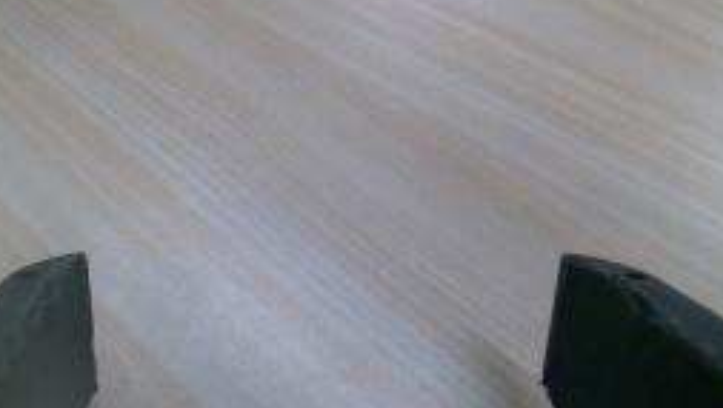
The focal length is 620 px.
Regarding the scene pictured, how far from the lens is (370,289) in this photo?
12.7 centimetres

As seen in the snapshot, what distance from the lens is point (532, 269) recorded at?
13.4 cm

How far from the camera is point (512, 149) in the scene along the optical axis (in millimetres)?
152

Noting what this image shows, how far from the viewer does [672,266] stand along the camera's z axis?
138 millimetres

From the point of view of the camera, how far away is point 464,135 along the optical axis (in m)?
0.153

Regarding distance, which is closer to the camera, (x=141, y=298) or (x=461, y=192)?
(x=141, y=298)

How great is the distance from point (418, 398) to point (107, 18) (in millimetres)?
129

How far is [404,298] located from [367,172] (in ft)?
0.105

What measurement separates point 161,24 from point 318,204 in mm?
72

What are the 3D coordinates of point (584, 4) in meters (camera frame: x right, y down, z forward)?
(0.059, -0.053, 0.183)

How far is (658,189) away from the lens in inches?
5.87

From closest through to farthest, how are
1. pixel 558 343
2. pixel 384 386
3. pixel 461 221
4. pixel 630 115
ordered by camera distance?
pixel 558 343
pixel 384 386
pixel 461 221
pixel 630 115

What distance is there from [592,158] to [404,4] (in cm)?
6.5

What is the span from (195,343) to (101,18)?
0.100 meters

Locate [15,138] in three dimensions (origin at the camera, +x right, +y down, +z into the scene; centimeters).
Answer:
(-8.3, -1.6, 14.0)

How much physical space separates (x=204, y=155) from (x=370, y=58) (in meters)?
0.051

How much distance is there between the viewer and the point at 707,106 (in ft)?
0.540

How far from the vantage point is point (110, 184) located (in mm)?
135

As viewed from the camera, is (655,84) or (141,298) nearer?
(141,298)

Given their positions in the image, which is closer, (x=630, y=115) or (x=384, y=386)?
(x=384, y=386)

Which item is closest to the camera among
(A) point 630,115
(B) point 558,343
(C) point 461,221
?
(B) point 558,343

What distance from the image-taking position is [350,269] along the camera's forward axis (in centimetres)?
12.9

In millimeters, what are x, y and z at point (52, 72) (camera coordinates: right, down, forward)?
(-80, -34, 153)
